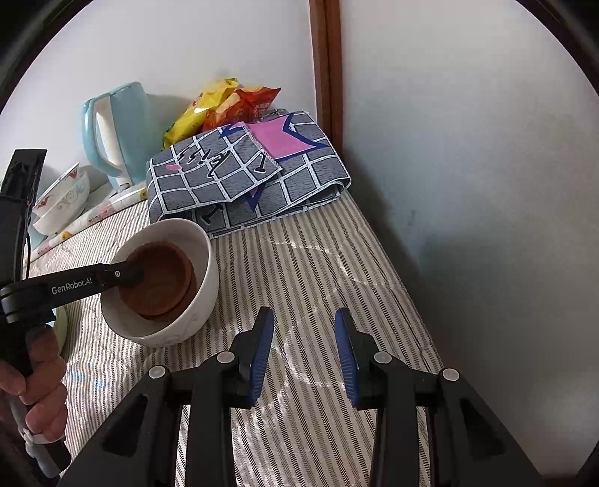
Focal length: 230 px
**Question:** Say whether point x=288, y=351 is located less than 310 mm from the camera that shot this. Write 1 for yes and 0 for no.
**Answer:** 1

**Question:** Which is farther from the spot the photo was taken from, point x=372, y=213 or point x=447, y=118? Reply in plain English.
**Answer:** It would be point x=372, y=213.

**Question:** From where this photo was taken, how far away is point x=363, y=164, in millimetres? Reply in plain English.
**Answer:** Point x=363, y=164 sits about 456 mm away.

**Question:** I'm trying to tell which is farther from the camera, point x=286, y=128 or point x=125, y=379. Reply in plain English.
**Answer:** Point x=286, y=128 is further away.

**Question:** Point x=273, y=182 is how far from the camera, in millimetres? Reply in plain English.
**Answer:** It's about 275 mm away.

